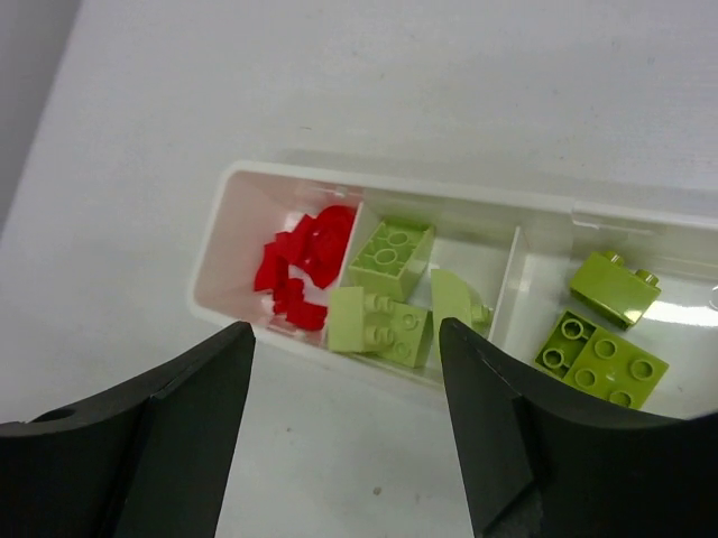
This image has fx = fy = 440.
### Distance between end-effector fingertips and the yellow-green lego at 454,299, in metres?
0.086 metres.

